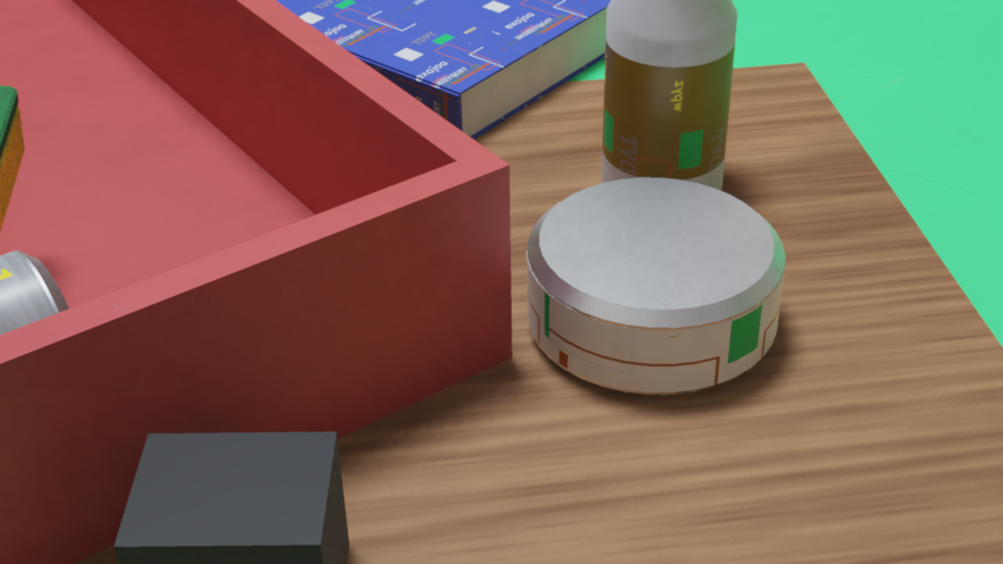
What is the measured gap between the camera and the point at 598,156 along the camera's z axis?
1.876ft

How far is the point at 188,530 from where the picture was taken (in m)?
0.346

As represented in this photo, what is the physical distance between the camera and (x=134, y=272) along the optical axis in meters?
0.505

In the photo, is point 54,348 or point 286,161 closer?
point 54,348

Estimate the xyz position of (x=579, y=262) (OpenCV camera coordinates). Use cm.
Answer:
(2.5, -0.6, 45.1)

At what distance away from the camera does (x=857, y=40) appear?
65.4cm

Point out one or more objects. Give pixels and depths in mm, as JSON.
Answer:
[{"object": "can", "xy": [654, 286], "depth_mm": 440}]

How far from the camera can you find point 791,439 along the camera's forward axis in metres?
0.433

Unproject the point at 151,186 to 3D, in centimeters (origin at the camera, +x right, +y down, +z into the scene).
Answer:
(-13.8, -3.8, 55.3)

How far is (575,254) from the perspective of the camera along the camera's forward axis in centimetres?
45.4

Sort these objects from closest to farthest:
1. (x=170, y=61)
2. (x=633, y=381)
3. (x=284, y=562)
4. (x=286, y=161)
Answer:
(x=284, y=562), (x=633, y=381), (x=286, y=161), (x=170, y=61)

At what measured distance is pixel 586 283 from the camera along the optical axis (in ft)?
1.449

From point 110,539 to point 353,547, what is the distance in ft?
0.228

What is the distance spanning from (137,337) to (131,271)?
141mm

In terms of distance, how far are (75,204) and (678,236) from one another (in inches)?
9.39

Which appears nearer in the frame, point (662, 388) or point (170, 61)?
point (662, 388)

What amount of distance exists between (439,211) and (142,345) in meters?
0.096

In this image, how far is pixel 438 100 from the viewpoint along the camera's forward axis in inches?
22.56
